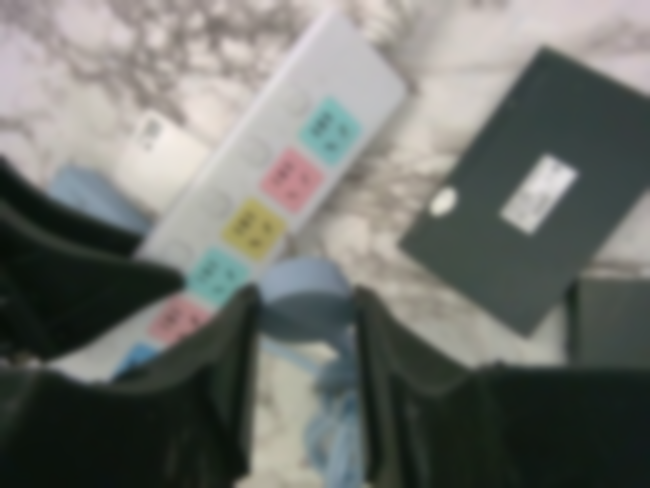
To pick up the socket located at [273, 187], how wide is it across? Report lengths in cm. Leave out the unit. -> 3.2
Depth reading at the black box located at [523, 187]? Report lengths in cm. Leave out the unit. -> 24.6
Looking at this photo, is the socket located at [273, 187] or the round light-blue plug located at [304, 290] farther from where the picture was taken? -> socket
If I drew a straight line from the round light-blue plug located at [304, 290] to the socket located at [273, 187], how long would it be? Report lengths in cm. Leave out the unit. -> 14.0
